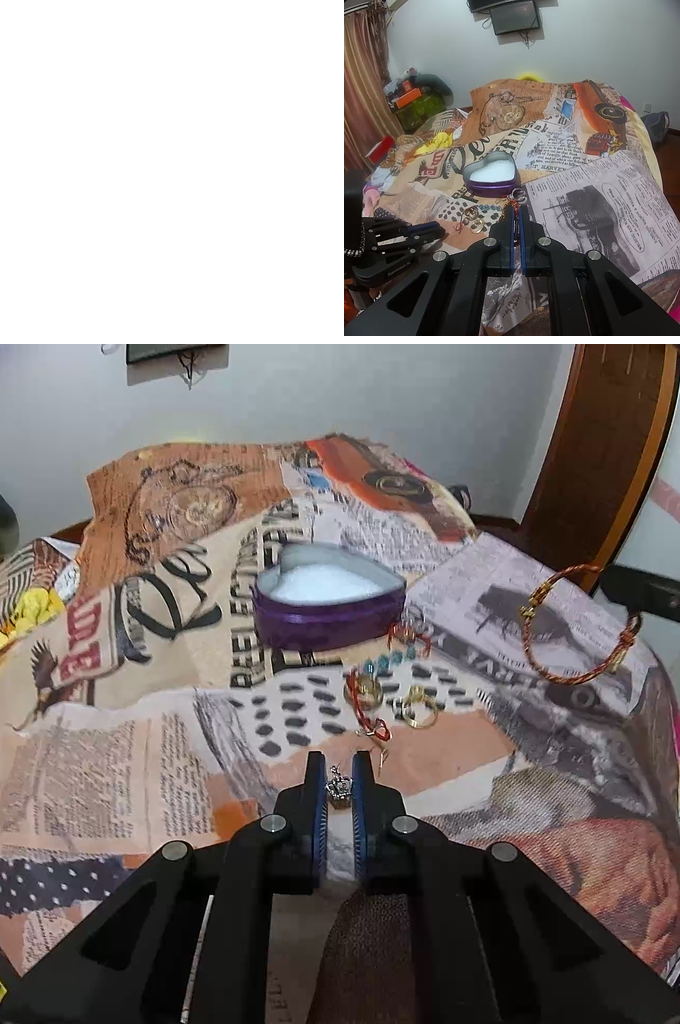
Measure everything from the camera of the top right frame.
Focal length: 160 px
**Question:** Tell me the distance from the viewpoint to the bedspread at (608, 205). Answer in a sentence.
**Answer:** The distance between the camera and the bedspread at (608, 205) comes out to 0.204 m.

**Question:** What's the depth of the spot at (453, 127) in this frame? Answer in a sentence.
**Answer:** From where the picture was taken, the spot at (453, 127) is about 1.024 m away.

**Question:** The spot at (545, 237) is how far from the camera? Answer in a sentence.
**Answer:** The camera is separated from the spot at (545, 237) by 0.081 m.

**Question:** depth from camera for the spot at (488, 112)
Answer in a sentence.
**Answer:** Measured from the camera, the spot at (488, 112) is 0.659 m away.

